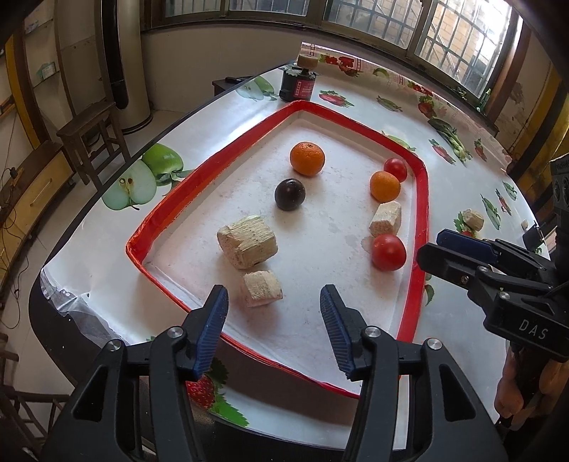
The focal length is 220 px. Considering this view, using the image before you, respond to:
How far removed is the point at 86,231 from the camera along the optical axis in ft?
0.456

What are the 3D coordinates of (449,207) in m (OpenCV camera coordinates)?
(0.263, -0.038, 0.248)

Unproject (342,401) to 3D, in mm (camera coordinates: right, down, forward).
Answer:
(48, 117, 113)

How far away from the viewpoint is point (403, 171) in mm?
228

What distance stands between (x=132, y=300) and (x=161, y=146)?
0.516 ft

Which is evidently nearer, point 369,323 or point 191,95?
point 369,323

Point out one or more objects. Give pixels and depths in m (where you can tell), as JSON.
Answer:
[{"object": "small chunk", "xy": [262, 293], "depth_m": 0.130}, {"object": "red label", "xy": [297, 85], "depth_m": 0.307}, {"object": "wooden stool", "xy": [87, 119]}, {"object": "dark plum", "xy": [290, 194], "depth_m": 0.180}]

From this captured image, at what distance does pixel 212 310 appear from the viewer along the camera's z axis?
9.2 centimetres

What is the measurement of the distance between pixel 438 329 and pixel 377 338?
0.151m

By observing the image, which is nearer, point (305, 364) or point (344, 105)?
point (305, 364)

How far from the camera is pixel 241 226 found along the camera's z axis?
141mm

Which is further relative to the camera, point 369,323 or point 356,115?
point 356,115

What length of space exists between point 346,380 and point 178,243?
0.541 feet

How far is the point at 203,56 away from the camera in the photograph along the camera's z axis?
115.6 cm

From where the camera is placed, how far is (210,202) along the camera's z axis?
7.48 inches

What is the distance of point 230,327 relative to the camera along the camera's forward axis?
0.446ft

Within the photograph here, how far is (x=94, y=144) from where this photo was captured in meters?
1.329

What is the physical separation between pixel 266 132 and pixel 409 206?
195 mm
